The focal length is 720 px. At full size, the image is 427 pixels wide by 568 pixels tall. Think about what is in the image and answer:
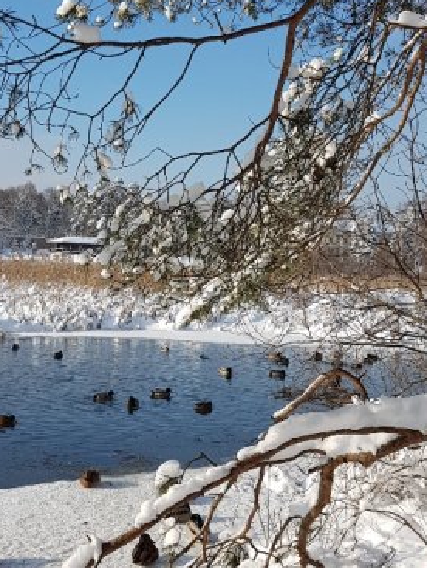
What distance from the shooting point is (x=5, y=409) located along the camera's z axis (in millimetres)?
10982

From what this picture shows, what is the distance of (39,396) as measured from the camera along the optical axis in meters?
11.9

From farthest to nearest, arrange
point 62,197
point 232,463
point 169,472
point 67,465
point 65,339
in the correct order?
point 65,339 > point 67,465 > point 169,472 > point 62,197 > point 232,463

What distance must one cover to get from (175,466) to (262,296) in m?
1.24

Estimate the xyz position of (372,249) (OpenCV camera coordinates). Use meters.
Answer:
(1.15, -0.25, 5.41)

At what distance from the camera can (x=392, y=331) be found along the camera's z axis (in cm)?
580

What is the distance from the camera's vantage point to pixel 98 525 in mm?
6660

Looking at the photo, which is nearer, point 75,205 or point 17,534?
point 75,205

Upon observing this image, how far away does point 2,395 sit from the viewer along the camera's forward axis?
11865 millimetres

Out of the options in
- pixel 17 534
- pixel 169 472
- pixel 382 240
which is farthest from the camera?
pixel 17 534

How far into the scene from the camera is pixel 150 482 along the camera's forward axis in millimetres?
8126

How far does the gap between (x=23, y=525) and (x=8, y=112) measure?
4561mm

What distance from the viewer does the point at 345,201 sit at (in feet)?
11.8

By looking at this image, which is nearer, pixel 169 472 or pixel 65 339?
pixel 169 472

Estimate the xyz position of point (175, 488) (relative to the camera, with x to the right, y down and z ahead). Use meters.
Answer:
(-0.11, 0.60, 2.15)

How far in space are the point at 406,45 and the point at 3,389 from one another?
10.5 meters

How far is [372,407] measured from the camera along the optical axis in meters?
1.93

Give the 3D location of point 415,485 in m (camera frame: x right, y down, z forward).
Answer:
(1.71, 1.72, 6.41)

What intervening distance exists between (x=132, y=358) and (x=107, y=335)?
145 inches

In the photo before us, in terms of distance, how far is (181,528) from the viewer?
5.16 metres

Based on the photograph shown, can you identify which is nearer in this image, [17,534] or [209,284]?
[209,284]

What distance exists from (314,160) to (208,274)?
75 cm

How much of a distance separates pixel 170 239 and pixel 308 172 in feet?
2.39
